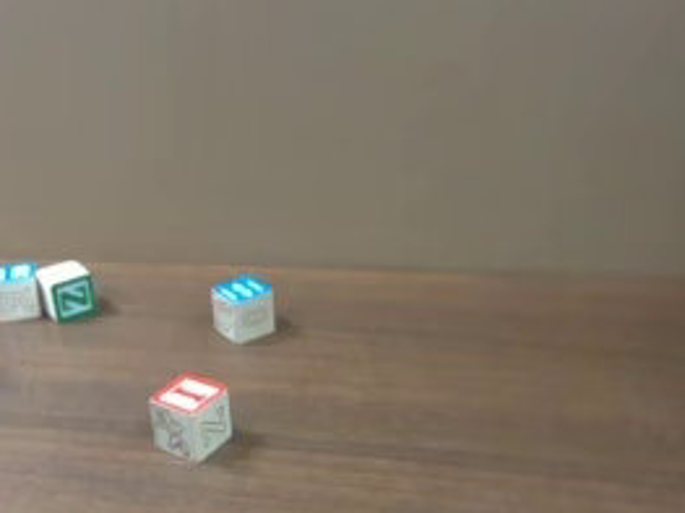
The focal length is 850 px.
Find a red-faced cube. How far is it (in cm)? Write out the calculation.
Pixel: (191, 402)
Edges: (190, 376), (190, 459)
Span in the image = 459 − 376 = 83 px
True span ≈ 4.2 cm
Distance = focal length × true span ÷ span in the image = 850 × 4.2 ÷ 83 = 43.0 cm
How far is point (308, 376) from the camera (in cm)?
49.3
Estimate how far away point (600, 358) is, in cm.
49.2
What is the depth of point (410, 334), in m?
0.533
